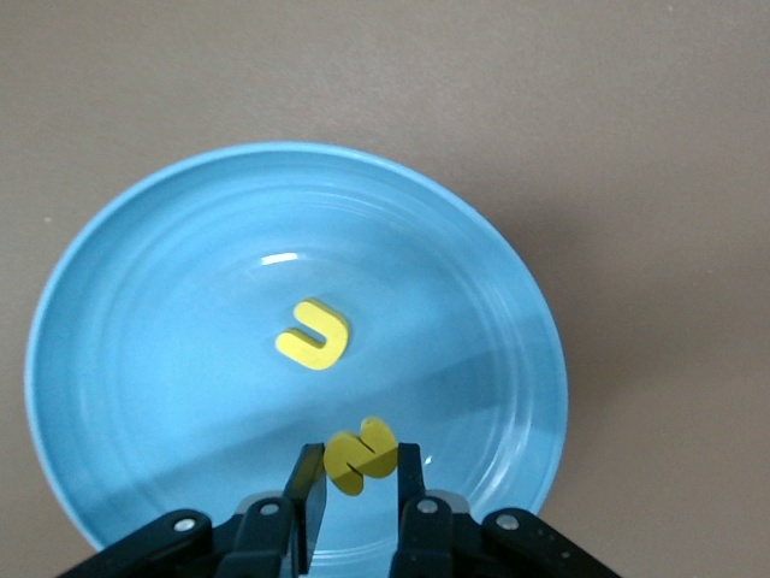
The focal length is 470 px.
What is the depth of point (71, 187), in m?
0.175
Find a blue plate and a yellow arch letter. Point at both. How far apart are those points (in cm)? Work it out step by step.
Blue plate: pixel (144, 361), depth ≈ 18.1 cm
Yellow arch letter: pixel (336, 338), depth ≈ 17.8 cm
Offset in the image plane ≈ 7.6 cm
Depth offset = 18.1 - 17.8 = 0.3 cm
Straight-line distance = sqrt(offset in the image plane^2 + depth offset^2) = sqrt(7.6^2 + 0.3^2) = 7.6 cm
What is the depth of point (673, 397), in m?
0.198
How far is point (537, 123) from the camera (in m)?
0.173
